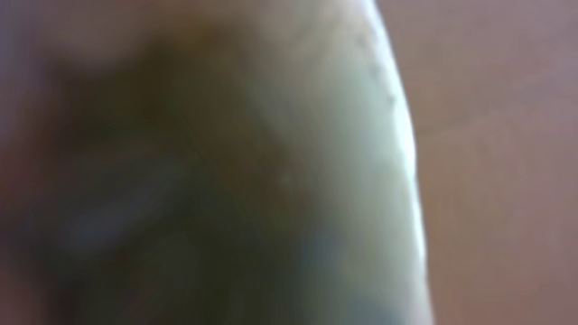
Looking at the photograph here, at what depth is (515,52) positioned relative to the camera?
0.204 m

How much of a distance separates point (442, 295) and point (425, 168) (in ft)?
0.501

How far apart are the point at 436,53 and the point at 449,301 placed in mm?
265

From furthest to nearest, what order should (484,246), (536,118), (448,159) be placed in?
(484,246) > (448,159) > (536,118)

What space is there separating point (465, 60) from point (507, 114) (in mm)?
58

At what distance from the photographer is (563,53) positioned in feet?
0.670

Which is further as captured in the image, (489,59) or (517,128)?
(517,128)

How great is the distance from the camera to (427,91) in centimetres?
23.4

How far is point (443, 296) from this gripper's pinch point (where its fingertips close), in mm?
305

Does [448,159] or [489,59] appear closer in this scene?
[489,59]

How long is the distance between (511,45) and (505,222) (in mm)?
167

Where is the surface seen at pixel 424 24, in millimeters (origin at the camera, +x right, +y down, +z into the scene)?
(97, -96, 205)

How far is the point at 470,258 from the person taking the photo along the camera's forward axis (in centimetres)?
30.0

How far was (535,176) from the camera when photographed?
0.816ft

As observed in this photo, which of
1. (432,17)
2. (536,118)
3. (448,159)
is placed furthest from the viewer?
(448,159)

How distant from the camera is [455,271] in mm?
309

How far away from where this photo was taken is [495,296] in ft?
0.989

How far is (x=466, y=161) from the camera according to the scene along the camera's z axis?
0.260 metres

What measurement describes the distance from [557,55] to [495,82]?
0.040 meters

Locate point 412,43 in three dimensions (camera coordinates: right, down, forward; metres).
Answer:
(0.093, -0.087, 0.215)

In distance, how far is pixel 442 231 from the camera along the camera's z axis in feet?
1.004

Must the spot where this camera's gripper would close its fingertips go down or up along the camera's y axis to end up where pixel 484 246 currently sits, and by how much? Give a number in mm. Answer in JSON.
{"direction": "down", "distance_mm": 52}

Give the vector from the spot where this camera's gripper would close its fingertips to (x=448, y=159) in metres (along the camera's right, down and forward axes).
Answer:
(0.147, -0.037, 0.170)

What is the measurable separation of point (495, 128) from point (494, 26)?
8.0cm

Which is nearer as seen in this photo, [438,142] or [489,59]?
[489,59]

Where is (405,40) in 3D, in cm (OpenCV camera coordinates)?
(8.7, -8.9, 21.5)
